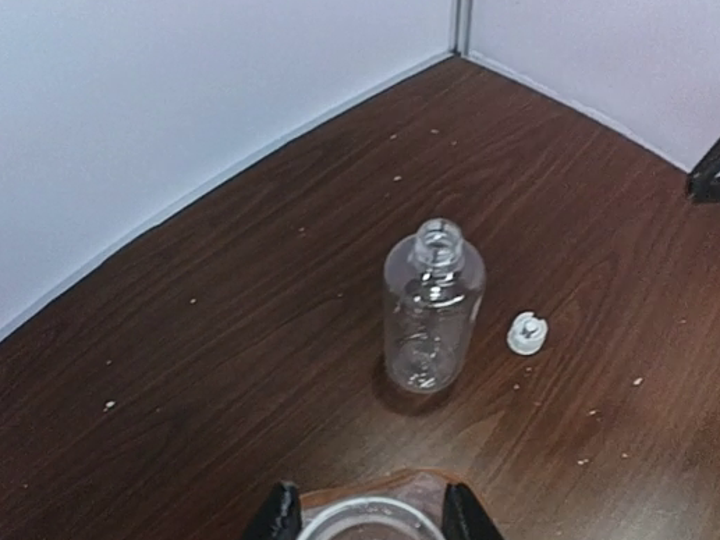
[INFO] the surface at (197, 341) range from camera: 43.9 cm.
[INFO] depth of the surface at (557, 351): 41.1 cm.
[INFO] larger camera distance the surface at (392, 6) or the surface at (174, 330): The surface at (392, 6).
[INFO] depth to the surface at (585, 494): 32.7 cm.
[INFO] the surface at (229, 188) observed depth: 57.2 cm.
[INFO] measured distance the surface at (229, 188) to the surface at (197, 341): 21.8 cm.
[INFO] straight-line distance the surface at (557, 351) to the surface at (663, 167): 36.9 cm.
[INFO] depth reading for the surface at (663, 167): 56.6 cm.
